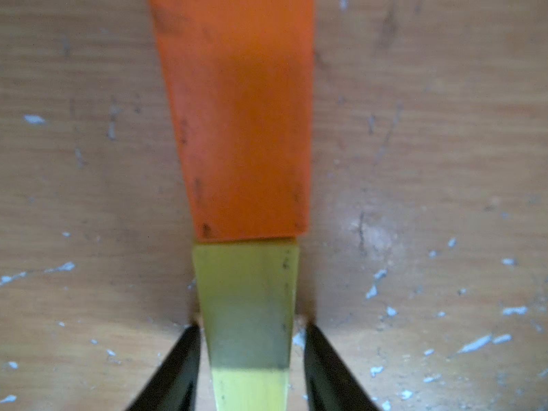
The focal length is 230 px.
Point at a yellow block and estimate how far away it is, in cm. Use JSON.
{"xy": [247, 271], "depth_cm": 6.8}
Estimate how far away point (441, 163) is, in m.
0.064
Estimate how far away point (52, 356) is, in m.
0.101
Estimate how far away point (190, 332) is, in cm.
8.9
